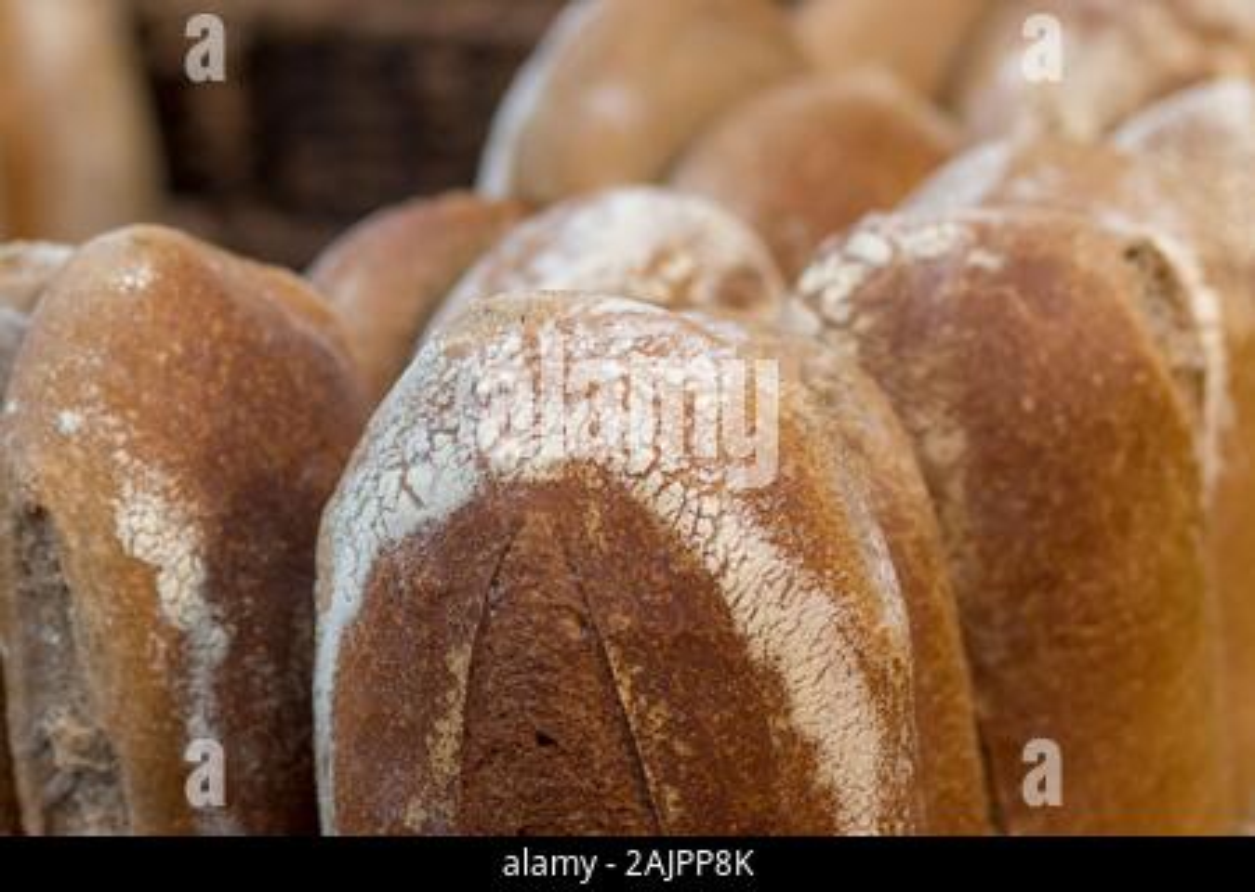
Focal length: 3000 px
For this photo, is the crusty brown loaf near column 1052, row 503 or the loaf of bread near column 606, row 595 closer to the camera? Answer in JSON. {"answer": "loaf of bread"}
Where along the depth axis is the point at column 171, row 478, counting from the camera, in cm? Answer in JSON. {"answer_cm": 67.0}
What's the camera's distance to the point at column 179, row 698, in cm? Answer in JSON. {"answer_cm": 67.2}
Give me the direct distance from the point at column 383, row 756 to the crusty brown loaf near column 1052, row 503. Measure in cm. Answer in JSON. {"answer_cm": 17.9}
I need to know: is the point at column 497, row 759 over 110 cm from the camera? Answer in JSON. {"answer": false}
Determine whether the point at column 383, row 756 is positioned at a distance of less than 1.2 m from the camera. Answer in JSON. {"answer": true}
